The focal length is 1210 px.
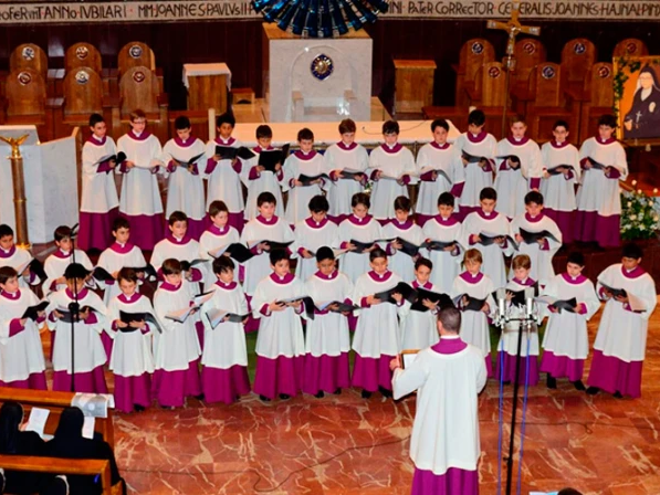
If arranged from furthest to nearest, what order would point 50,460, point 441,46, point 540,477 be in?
point 441,46, point 540,477, point 50,460

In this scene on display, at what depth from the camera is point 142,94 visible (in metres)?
15.4

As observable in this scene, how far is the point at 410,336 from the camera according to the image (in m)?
10.4

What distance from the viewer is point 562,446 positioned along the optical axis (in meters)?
9.66

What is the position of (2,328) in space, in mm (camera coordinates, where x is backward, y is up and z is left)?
(-9771, -656, 2641)

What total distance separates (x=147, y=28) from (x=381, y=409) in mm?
8654

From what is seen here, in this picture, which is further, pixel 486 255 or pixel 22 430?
pixel 486 255

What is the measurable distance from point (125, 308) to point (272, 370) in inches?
53.2

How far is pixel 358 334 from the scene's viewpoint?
1034cm

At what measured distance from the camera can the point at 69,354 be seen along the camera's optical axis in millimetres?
9954

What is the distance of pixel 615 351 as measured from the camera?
10314mm

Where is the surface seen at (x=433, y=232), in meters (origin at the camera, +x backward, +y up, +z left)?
(-11.24, 0.14, -0.96)

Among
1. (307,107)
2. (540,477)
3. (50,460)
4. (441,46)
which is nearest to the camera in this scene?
(50,460)

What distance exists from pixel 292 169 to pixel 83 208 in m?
2.11

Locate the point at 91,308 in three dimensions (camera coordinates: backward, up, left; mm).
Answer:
(-9854, -499, 1943)

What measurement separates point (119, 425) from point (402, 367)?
285cm

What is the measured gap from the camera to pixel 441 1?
17293mm

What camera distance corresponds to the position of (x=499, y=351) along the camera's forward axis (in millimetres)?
10479

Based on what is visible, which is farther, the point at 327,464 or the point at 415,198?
the point at 415,198

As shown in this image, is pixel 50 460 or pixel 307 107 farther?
pixel 307 107

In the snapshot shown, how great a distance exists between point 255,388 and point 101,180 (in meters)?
2.99

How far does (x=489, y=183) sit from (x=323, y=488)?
15.3 feet

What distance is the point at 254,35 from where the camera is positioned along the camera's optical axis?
17.2m
